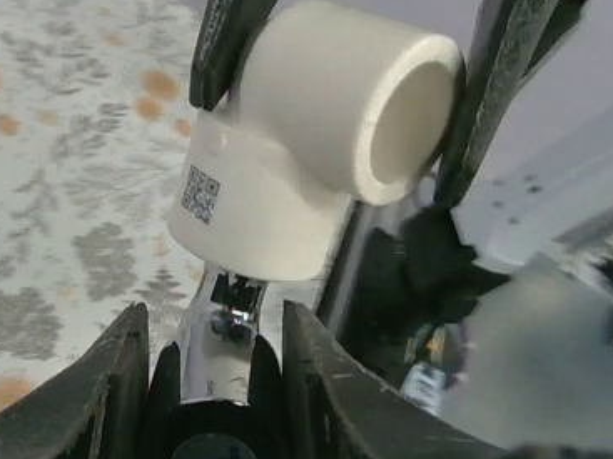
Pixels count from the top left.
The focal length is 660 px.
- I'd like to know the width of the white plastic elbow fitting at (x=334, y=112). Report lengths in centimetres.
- About 4.4 centimetres.
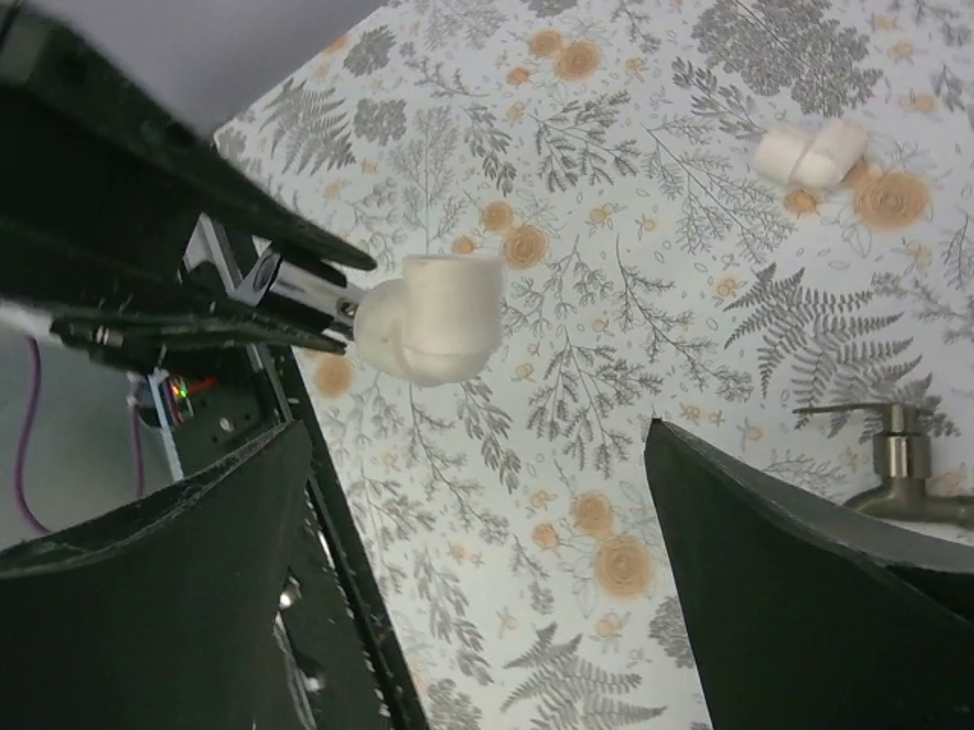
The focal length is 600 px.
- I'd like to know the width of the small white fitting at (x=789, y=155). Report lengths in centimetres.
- About 3.8 centimetres.
